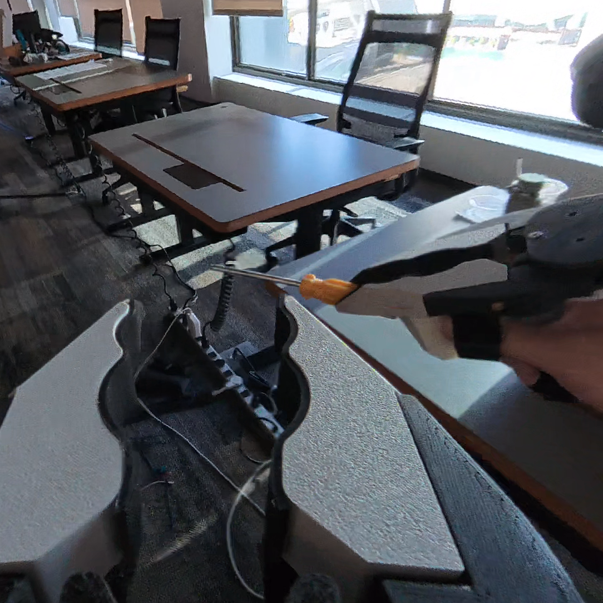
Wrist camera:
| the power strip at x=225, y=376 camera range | 1615 millimeters |
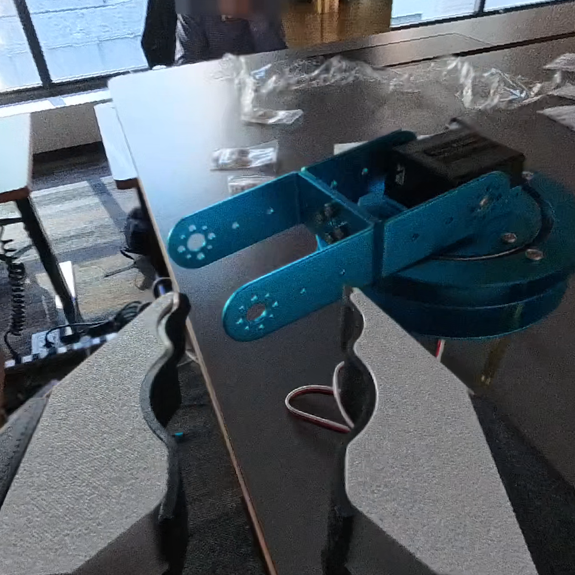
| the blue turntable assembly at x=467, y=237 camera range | 212 millimeters |
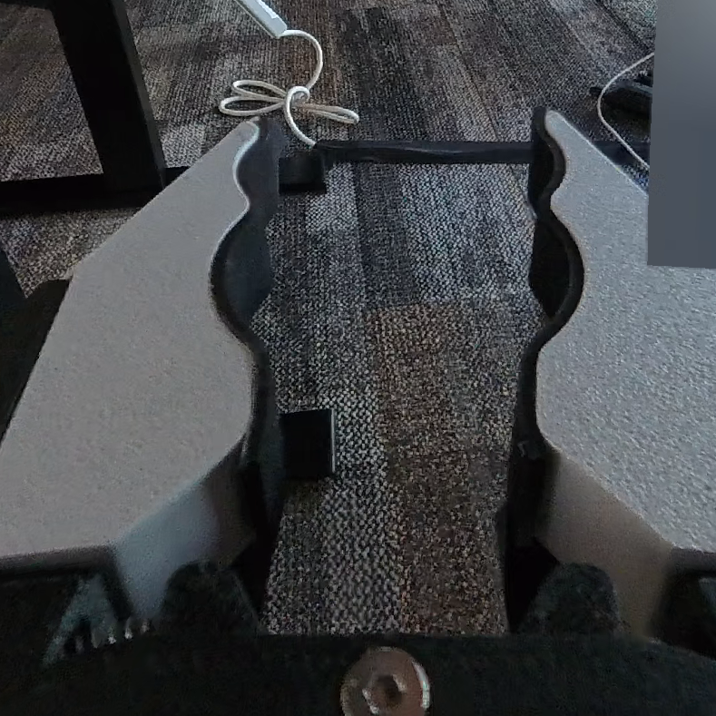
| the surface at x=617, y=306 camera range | 87 millimeters |
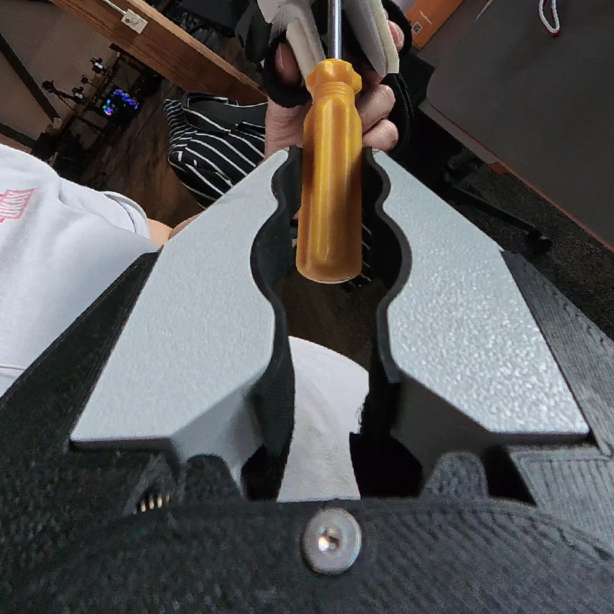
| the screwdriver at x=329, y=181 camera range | 132 millimeters |
